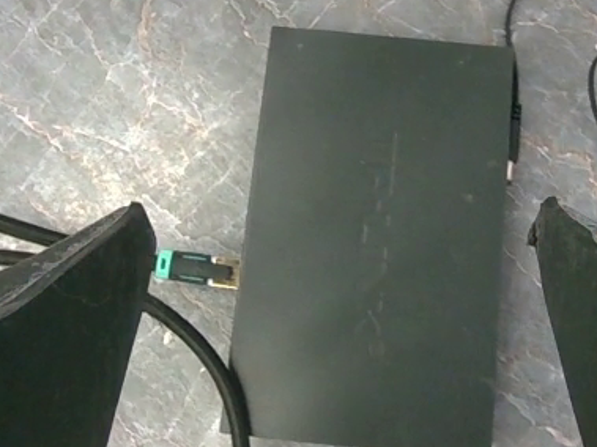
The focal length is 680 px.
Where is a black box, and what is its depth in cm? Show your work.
Location: (364, 325)
Opposite edges: (356, 445), (392, 38)
Span in pixels = √((392 - 356)² + (445 - 38)²) = 409 px
Real span ≈ 15.7 cm
Depth = focal length × real span / span in pixels = 680 × 15.7 / 409 = 26.1 cm
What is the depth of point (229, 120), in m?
0.30
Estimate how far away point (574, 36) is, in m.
0.30
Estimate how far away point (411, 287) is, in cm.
25.9
